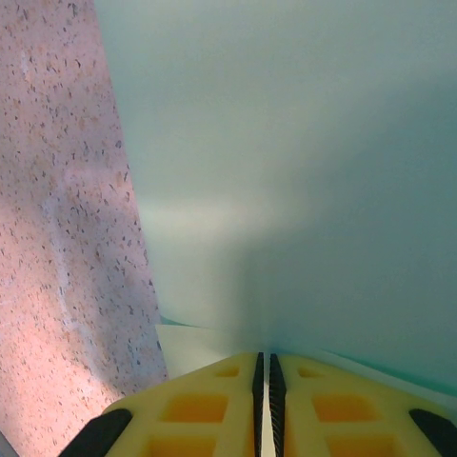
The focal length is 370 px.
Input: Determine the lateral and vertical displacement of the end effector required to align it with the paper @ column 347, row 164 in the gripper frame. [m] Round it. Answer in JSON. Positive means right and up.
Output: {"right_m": 0.01, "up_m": 0.05}
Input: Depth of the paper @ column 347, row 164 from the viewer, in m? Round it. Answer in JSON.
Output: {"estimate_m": 0.07}
